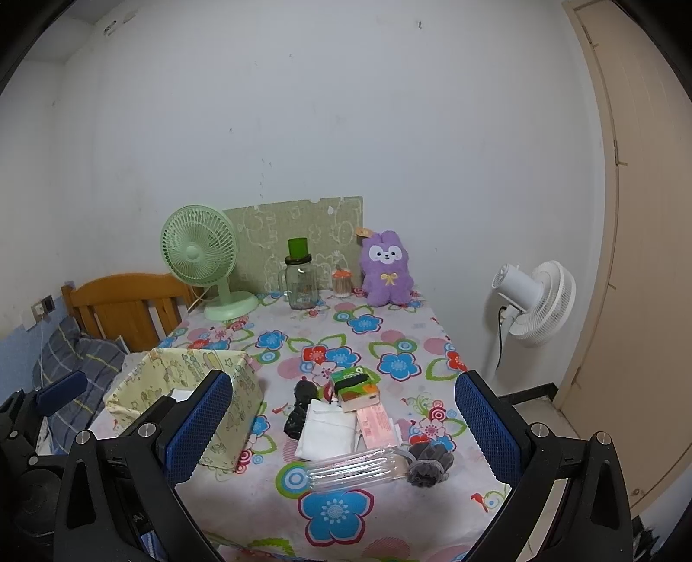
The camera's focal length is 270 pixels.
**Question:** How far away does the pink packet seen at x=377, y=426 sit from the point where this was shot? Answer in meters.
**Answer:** Roughly 0.316 m.

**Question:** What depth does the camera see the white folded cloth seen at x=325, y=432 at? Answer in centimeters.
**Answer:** Roughly 30.3 cm.

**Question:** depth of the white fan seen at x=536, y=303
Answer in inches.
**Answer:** Roughly 25.3 in.

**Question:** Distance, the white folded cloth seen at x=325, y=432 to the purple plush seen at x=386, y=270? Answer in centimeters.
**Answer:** Roughly 47.9 cm.

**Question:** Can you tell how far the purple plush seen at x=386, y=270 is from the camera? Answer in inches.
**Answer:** Roughly 27.4 in.

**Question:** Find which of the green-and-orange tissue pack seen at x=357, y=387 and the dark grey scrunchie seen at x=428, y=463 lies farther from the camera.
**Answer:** The green-and-orange tissue pack.

